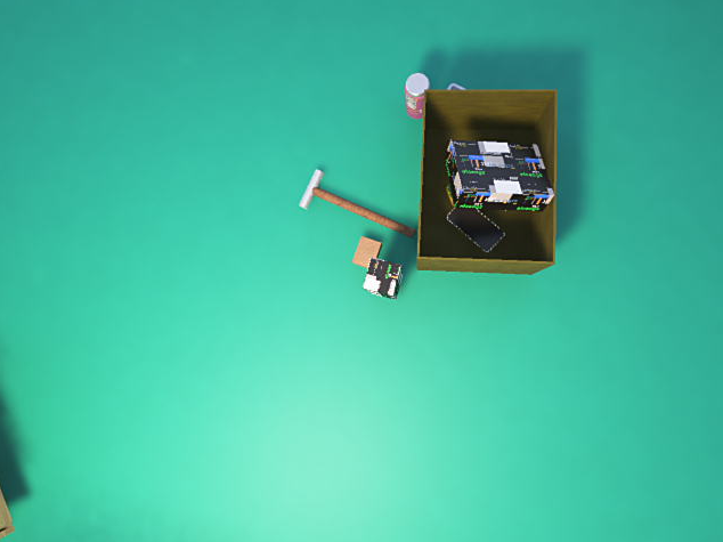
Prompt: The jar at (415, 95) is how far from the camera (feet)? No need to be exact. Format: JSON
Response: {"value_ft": 4}

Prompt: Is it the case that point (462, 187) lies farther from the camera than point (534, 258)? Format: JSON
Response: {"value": false}

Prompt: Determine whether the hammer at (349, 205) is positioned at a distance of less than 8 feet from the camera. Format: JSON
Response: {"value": true}

